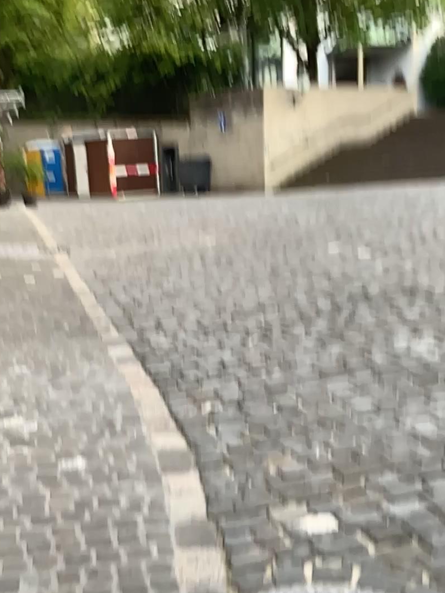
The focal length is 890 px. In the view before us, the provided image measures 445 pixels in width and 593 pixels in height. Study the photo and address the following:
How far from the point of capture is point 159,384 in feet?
16.0

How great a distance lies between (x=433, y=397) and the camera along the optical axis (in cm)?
448

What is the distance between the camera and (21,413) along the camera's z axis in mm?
4361

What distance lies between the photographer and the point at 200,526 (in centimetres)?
318

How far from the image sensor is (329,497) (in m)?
3.39

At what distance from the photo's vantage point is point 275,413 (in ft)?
14.4

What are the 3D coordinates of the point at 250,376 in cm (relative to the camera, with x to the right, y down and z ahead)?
(16, 45, 498)

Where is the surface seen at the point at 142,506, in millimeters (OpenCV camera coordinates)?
(-305, 796, 3333)

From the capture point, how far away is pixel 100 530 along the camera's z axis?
122 inches

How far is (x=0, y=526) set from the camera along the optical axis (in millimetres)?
3112

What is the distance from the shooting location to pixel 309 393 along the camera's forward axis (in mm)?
4674

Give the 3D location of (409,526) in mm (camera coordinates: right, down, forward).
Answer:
(657, 812, 3119)
